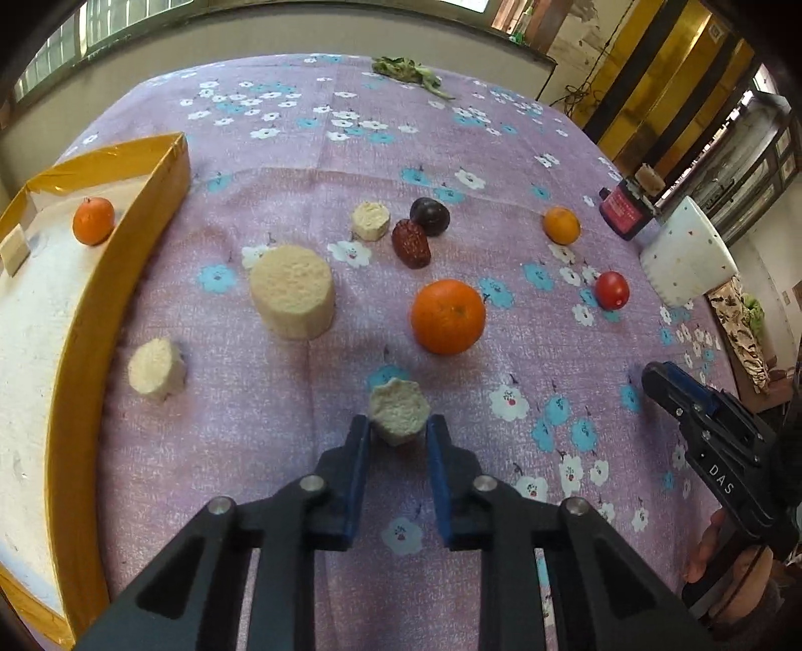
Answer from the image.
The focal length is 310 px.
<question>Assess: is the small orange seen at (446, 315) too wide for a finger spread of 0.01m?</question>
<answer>yep</answer>
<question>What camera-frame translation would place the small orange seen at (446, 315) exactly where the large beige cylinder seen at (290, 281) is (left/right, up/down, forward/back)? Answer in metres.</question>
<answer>0.066m left, 0.014m up and 0.011m back</answer>
